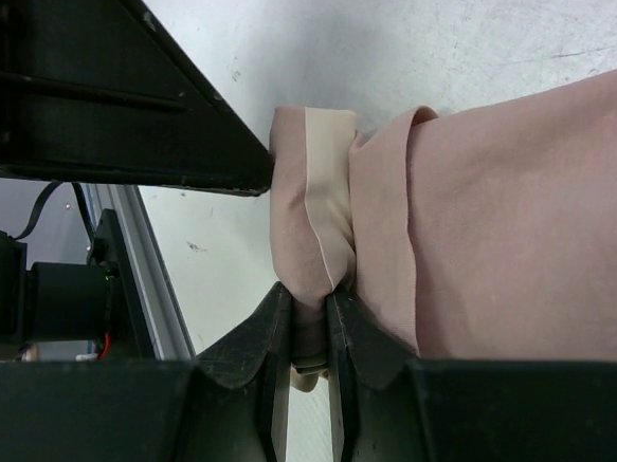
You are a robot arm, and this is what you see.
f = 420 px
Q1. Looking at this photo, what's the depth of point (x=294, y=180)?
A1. Its depth is about 13.6cm.

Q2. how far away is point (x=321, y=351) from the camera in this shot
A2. Close to 13.3cm.

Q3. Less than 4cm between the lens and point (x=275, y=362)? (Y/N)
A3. N

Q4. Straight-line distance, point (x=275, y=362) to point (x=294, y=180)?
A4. It's about 6.8cm.

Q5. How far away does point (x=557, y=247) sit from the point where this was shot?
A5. About 9.6cm from the camera.

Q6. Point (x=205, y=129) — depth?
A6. It's 13.1cm away.

